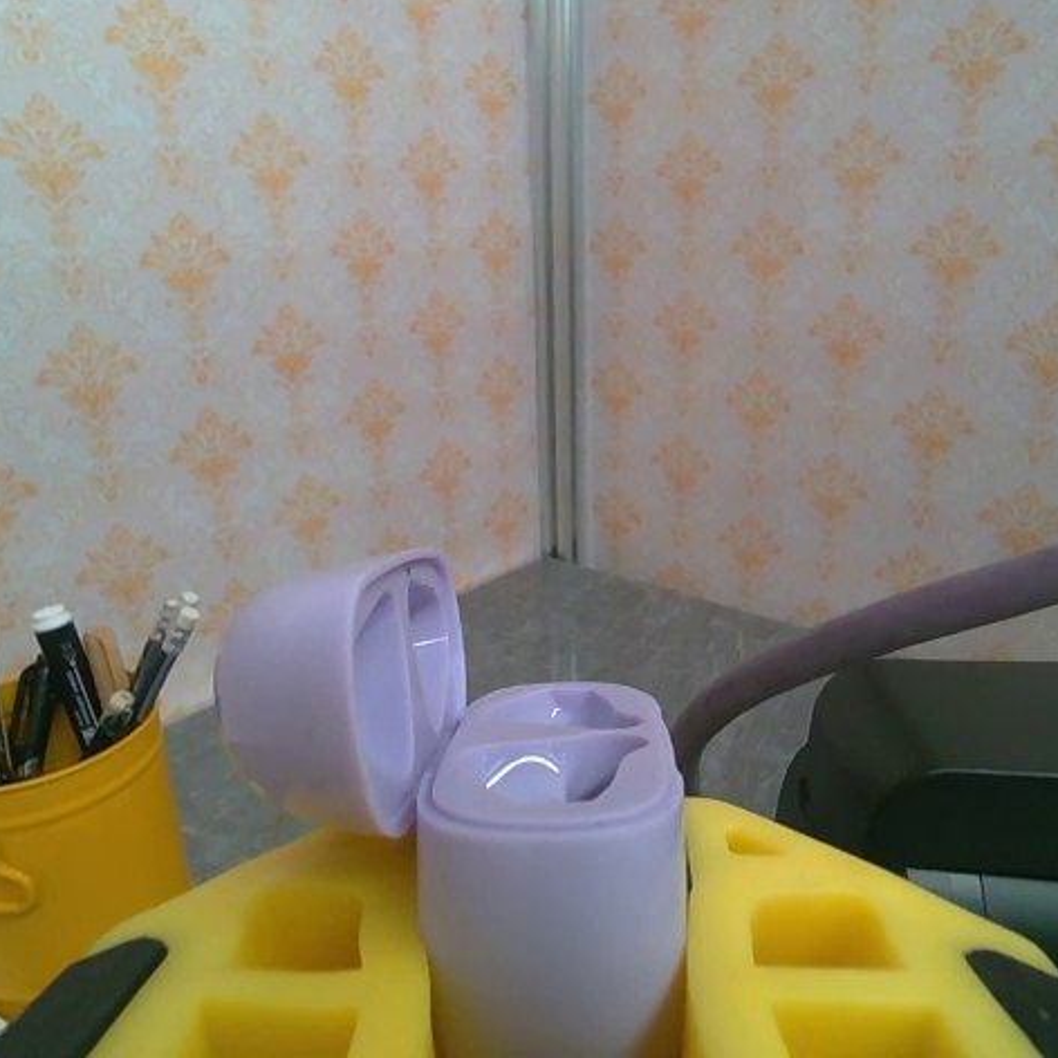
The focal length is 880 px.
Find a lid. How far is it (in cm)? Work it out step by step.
Pixel: (341, 671)
Endpoints: (340, 570), (340, 826)
Size in pixels = 826 - 570 = 256 px
Actual size ~ 1.9 cm
Distance from the camera = focal length * actual size / size in pixels = 880 * 1.9 / 256 = 6.5 cm
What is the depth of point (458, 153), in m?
0.711
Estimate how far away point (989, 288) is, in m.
0.594
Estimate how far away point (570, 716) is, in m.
0.085
